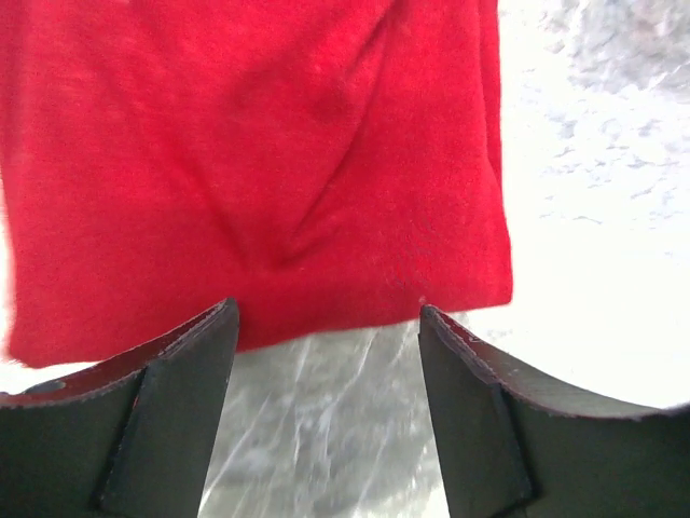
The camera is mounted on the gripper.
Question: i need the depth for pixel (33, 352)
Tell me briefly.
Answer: Roughly 0.136 m.

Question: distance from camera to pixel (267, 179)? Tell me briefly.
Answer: It's 0.157 m away.

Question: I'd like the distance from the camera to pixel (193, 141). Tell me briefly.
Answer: I'd estimate 0.146 m.

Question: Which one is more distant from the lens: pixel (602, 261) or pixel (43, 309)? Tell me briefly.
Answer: Pixel (602, 261), it's more distant.

